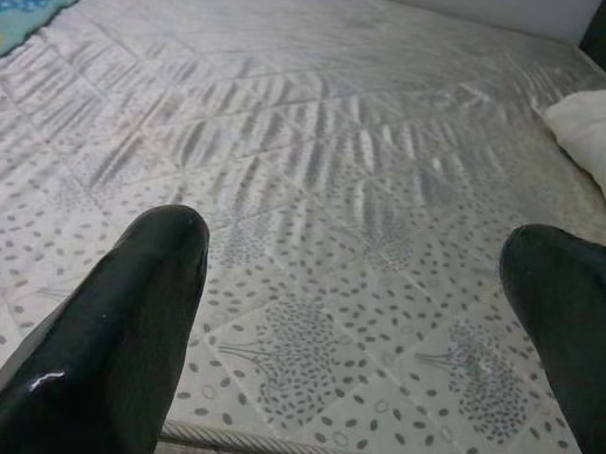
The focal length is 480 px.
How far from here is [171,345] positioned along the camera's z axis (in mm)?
84

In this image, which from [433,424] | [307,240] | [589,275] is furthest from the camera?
[307,240]

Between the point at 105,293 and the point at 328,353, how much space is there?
0.338m

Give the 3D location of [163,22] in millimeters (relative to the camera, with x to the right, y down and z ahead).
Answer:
(-259, -379, 876)

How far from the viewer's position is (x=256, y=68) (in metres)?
0.799

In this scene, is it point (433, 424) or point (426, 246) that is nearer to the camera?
point (433, 424)

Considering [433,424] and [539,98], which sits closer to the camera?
[433,424]

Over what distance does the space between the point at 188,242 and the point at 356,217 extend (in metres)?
0.450

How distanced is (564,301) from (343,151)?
57.3 cm

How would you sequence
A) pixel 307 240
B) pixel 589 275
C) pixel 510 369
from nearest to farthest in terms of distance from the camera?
pixel 589 275 → pixel 510 369 → pixel 307 240

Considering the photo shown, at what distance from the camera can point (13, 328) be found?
14.17 inches

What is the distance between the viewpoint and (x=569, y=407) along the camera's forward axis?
0.080m

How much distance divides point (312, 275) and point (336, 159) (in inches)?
8.63

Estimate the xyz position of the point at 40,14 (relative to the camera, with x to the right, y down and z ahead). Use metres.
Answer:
(-0.434, -0.352, 0.792)

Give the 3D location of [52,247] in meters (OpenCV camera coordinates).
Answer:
(-0.218, 0.017, 0.423)

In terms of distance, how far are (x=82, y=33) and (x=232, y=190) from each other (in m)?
0.461

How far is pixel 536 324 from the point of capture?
90 mm

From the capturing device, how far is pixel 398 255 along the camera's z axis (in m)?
0.498

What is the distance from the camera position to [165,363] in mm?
81

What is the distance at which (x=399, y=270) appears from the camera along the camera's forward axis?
0.479 meters

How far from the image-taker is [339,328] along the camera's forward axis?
41.1 centimetres

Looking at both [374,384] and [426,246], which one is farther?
[426,246]

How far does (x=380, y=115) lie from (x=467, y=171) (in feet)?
0.567
